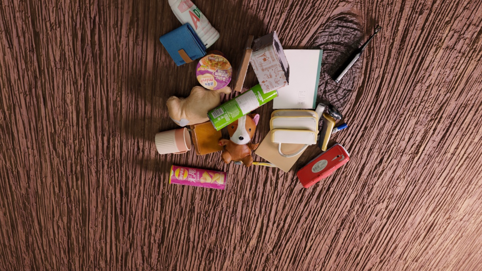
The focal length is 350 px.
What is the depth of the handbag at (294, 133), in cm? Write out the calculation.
Edges: (270, 131), (318, 131)
Real size parallel to the image plane ≈ 16.7 cm
Size in the image = 318 − 270 = 48 px
Distance from the camera = focal length × real size ÷ size in the image = 350 × 16.7 ÷ 48 = 121.8 cm
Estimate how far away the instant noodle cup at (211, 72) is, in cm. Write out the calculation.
Edges: (214, 50), (214, 90)
Real size parallel to the image plane ≈ 12.2 cm
Size in the image = 90 − 50 = 40 px
Distance from the camera = focal length × real size ÷ size in the image = 350 × 12.2 ÷ 40 = 106.8 cm
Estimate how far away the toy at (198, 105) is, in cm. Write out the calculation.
Edges: (169, 116), (231, 90)
Real size parallel to the image plane ≈ 22.3 cm
Size in the image = √((231 − 169)² + (116 − 90)²) = 67 px
Distance from the camera = focal length × real size ÷ size in the image = 350 × 22.3 ÷ 67 = 116.5 cm
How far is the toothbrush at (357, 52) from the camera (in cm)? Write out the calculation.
Edges: (380, 26), (334, 81)
Real size parallel to the image plane ≈ 22.8 cm
Size in the image = √((380 − 334)² + (81 − 26)²) = 72 px
Distance from the camera = focal length × real size ÷ size in the image = 350 × 22.8 ÷ 72 = 110.8 cm
